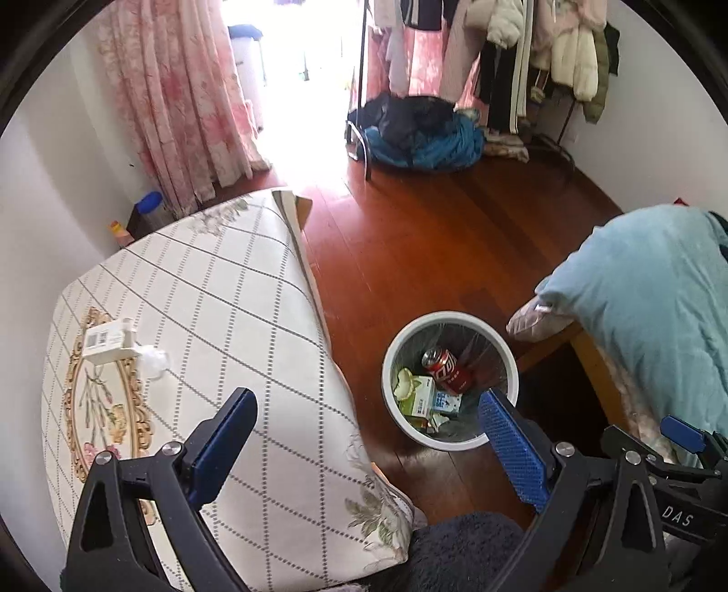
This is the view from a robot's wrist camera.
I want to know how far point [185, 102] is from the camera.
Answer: Close to 0.709 m.
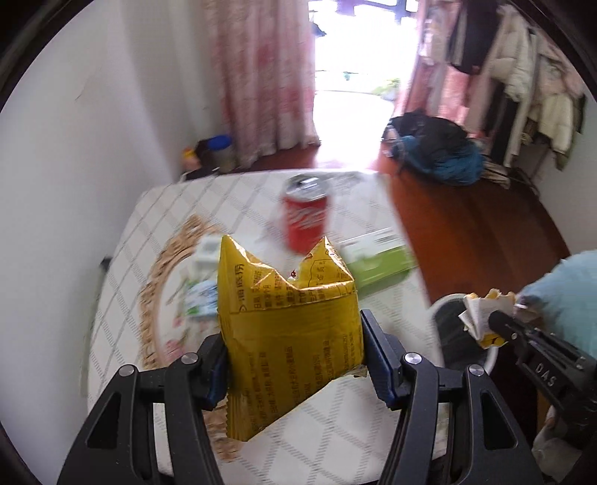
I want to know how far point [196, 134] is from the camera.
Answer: Close to 1.219 m.
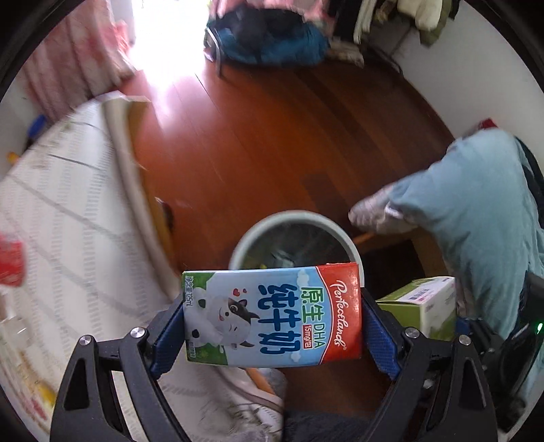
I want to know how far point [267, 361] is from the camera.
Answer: Close to 0.084 m.
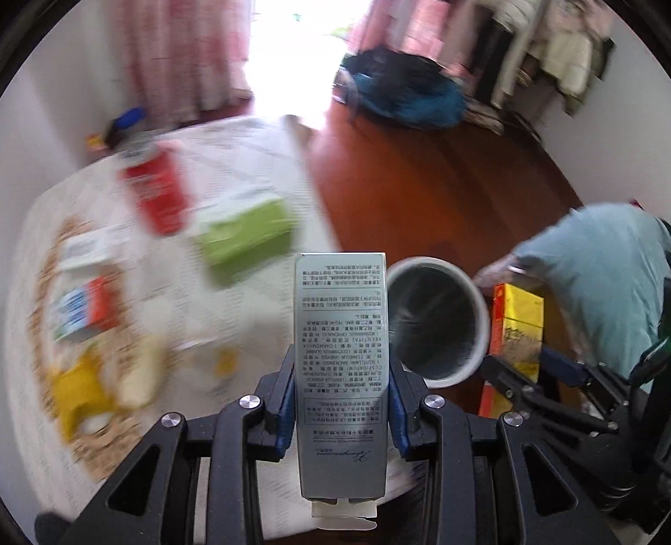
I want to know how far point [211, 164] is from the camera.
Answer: Close to 0.316 m.
